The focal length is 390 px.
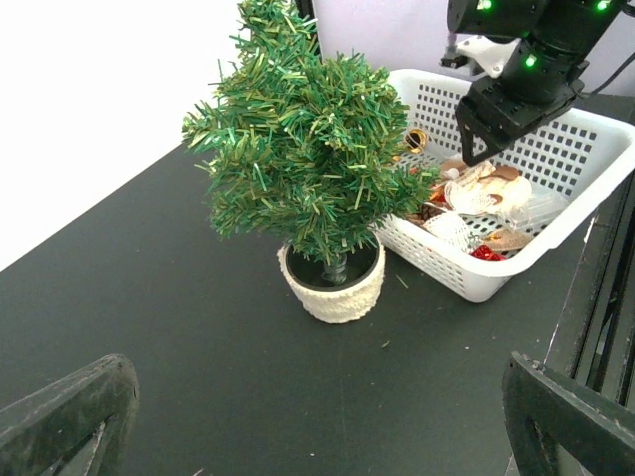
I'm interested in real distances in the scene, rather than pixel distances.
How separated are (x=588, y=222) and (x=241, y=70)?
42.6 centimetres

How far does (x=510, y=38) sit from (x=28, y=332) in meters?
0.620

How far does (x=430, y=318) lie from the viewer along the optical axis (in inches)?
15.91

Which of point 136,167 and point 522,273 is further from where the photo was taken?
point 136,167

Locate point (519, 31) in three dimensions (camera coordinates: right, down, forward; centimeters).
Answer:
(15.9, -16.2, 30.6)

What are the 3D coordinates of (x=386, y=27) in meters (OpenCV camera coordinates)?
(0.151, -0.460, 0.856)

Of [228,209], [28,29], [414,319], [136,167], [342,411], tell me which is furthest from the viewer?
[136,167]

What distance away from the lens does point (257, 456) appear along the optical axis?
13.36 inches

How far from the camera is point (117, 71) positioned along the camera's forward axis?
0.653 m

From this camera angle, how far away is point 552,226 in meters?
0.329

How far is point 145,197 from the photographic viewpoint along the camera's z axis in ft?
2.182

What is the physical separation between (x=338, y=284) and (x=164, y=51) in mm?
573

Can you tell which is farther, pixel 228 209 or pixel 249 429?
pixel 249 429

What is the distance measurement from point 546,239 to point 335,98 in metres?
0.211

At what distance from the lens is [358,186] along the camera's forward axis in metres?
0.265

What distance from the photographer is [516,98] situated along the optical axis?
368mm

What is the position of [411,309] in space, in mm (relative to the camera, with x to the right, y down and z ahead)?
(100, 76, 416)

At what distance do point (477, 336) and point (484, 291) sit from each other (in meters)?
0.046

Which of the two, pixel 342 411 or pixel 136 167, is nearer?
pixel 342 411

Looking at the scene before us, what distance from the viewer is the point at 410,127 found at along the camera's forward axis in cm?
62.7

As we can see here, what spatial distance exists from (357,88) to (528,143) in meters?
0.339

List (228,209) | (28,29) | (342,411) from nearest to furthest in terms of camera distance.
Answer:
(228,209)
(342,411)
(28,29)

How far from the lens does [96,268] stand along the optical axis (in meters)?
0.557
